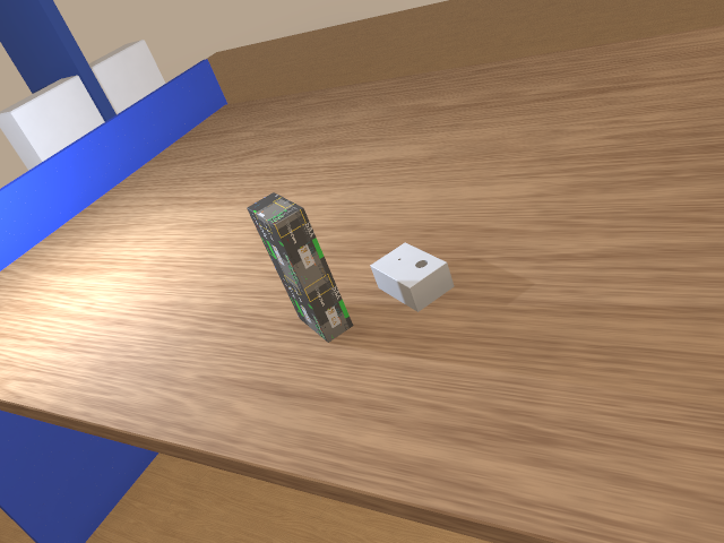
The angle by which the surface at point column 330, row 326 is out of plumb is 0 deg.
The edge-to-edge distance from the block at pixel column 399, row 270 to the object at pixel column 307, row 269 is 3 inches.
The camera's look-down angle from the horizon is 31 deg.
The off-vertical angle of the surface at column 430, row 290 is 0 deg.
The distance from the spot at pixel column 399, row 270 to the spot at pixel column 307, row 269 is 5 inches.
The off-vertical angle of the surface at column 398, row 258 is 90 deg.
